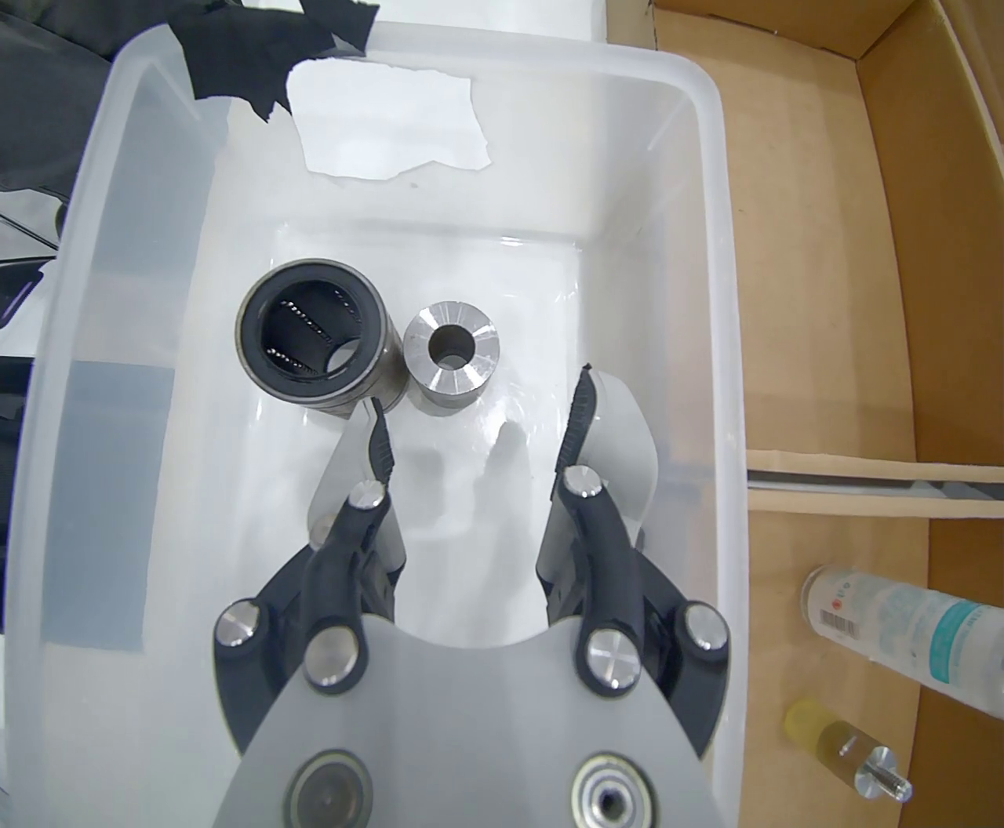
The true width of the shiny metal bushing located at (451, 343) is 1.5 inches.
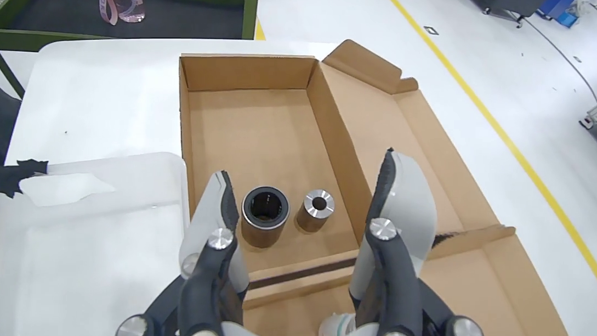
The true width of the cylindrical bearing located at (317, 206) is 1.4 inches.
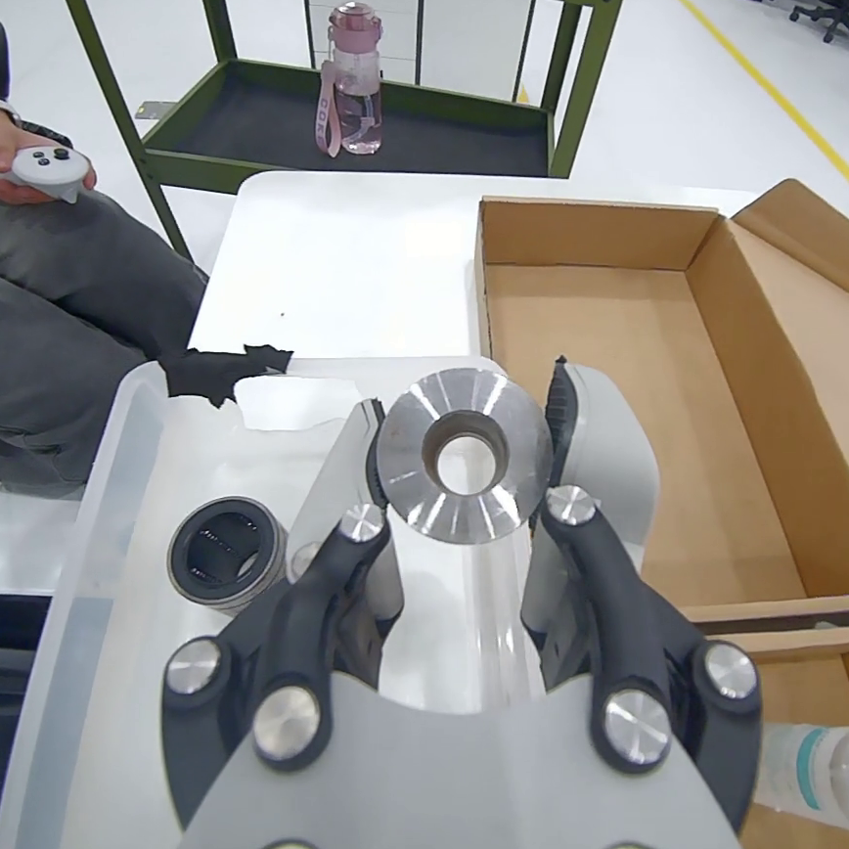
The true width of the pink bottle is 3.8 inches.
